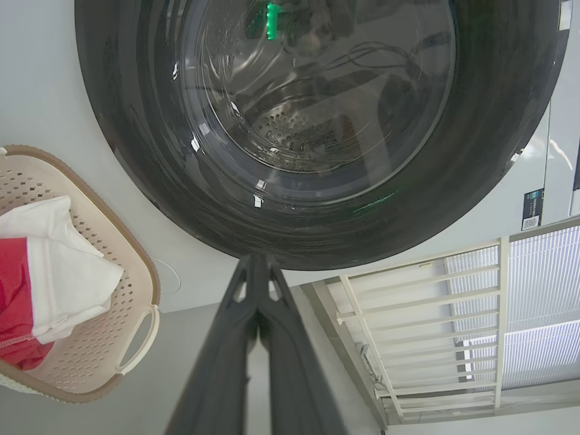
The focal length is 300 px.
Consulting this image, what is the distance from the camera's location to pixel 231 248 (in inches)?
17.08

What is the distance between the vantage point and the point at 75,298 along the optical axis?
0.337m

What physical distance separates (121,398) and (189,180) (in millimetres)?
435

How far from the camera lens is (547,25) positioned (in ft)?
0.863

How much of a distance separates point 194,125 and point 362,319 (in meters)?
1.628

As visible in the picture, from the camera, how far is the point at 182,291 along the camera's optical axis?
533 mm

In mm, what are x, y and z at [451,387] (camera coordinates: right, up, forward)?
(1084, -1142, 1960)

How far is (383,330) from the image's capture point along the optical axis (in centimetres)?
177.2

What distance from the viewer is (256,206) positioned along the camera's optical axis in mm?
446

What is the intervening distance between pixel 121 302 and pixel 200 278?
0.461ft

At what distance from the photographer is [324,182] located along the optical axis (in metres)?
0.441

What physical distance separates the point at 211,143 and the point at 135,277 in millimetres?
260

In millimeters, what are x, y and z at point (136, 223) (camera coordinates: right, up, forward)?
(-257, -10, 471)

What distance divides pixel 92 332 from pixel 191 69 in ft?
1.425

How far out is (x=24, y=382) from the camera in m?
0.263

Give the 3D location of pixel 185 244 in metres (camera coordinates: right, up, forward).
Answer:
(-0.175, -0.045, 0.478)

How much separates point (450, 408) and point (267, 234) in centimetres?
241.7

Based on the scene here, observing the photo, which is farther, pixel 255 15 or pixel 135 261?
pixel 135 261

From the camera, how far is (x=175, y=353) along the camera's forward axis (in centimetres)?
65.3
